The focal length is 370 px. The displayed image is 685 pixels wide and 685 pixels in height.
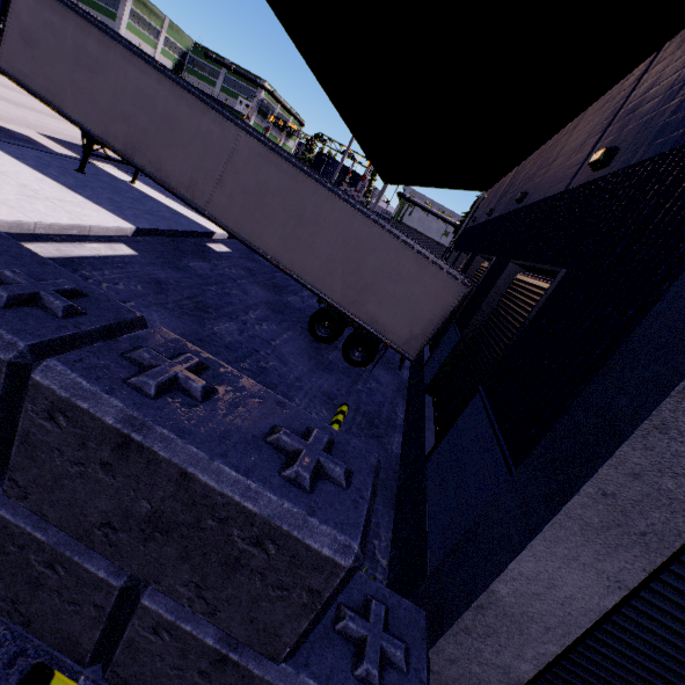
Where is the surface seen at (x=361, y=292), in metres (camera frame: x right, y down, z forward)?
(0.54, -1.44, 10.70)

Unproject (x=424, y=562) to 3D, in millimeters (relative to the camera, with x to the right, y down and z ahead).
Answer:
(930, 2477, 4149)

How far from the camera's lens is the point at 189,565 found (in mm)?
2016

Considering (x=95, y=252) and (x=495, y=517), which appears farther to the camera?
(x=95, y=252)

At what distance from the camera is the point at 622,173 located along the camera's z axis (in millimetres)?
4842

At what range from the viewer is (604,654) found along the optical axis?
9.78ft

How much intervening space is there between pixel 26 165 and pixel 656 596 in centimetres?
1447

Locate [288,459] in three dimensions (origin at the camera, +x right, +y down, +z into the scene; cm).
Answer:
(-31, 68, 215)

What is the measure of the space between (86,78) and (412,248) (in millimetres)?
10527

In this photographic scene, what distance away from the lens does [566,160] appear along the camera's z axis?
321 inches

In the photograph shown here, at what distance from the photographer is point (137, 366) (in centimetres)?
223

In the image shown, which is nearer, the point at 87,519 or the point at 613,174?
the point at 87,519

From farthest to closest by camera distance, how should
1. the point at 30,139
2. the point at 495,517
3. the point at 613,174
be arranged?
the point at 30,139
the point at 613,174
the point at 495,517

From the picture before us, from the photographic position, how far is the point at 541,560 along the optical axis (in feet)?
8.10

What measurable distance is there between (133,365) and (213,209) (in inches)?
393

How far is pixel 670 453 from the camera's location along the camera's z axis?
83.8 inches

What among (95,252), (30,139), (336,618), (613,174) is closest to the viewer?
(336,618)

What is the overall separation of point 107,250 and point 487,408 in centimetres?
916

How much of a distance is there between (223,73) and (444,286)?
83.0 meters

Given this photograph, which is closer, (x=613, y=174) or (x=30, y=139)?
(x=613, y=174)

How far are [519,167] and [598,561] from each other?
15932 millimetres

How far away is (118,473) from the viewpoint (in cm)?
195

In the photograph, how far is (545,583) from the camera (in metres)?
2.51
